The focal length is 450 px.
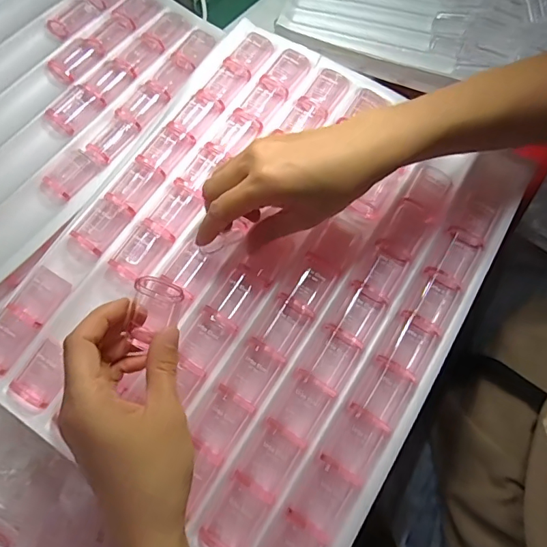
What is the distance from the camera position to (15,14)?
47.3cm

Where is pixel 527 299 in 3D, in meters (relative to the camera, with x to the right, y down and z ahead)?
(0.250, 0.024, 0.450)

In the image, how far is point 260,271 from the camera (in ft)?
1.14

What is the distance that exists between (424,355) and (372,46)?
31.9cm

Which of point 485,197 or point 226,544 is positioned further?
point 485,197

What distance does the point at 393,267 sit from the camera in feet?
1.16

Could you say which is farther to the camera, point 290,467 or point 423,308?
point 423,308

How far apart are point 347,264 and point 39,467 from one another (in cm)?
27.3

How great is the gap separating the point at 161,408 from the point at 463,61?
431 mm

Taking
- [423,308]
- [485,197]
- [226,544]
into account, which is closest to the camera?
[226,544]

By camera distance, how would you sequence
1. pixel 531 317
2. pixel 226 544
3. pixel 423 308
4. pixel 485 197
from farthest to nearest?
1. pixel 531 317
2. pixel 485 197
3. pixel 423 308
4. pixel 226 544

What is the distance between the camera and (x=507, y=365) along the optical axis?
0.39 m

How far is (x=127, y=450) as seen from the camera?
0.22 meters

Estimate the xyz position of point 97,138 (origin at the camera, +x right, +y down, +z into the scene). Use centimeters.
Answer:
(-16.9, -12.9, 41.7)

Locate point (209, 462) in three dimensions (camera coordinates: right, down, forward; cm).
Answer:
(-4.4, 12.7, 30.6)

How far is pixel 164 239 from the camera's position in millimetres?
355

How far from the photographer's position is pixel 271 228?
0.32 meters

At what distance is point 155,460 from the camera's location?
228 mm

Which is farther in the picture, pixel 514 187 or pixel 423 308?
pixel 514 187

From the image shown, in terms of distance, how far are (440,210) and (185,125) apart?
23.0cm

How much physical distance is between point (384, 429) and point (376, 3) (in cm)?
43.8

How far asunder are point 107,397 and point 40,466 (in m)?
0.15

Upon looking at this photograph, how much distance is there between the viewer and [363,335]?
340mm
